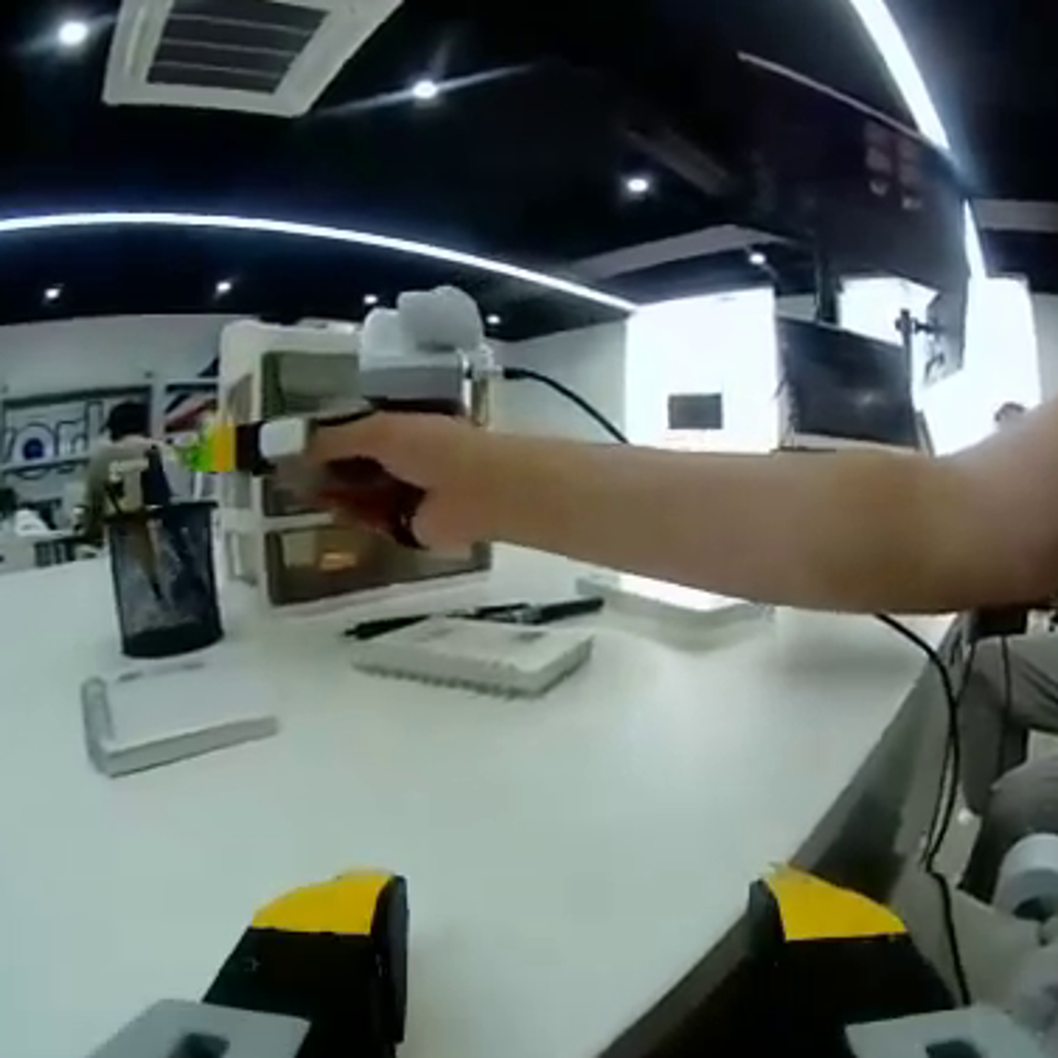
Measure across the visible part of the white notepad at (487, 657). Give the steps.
True span ~ 11.9 cm
Endpoints: (364, 645), (579, 667)
Apparent span = sqrt((579 - 364)**2 + (667 - 645)**2) = 216 px
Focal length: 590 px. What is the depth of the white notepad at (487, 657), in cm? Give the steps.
Distance from the camera = focal length * true span / apparent span = 590 * 11.9 / 216 = 32.5 cm
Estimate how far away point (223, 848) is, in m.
0.15
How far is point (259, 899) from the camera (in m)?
0.13
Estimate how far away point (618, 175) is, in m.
3.19
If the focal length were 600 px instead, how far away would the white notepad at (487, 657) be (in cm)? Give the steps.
Distance from the camera = focal length * true span / apparent span = 600 * 11.9 / 216 = 33.1 cm
